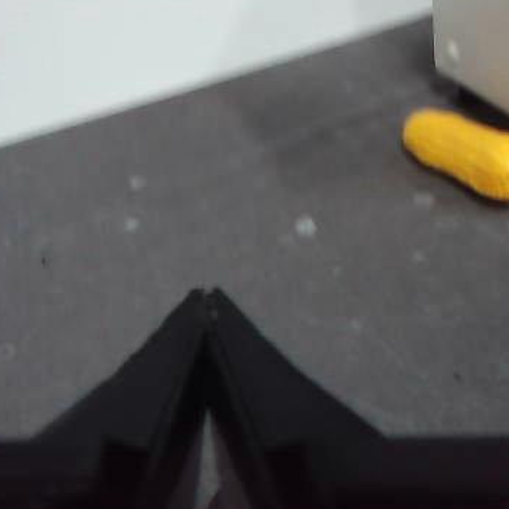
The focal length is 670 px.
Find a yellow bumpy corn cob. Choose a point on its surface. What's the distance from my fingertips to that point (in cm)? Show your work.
Where the fingertips would meet: pixel (210, 336), depth ≈ 12.3 cm
Yellow bumpy corn cob: pixel (499, 164), depth ≈ 45.6 cm
Forward = object depth − fingertip depth = 45.6 − 12.3 = 33.3 cm
Right of the fingertips ≈ 19.9 cm
Down from the fingertips ≈ -3.8 cm
Straight-line distance = √(forward² + right² + down²) = √(33.3² + 19.9² + (-3.8)²) = 39.0 cm
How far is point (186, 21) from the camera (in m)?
0.77
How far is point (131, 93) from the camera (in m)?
0.78
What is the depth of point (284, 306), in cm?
43.2
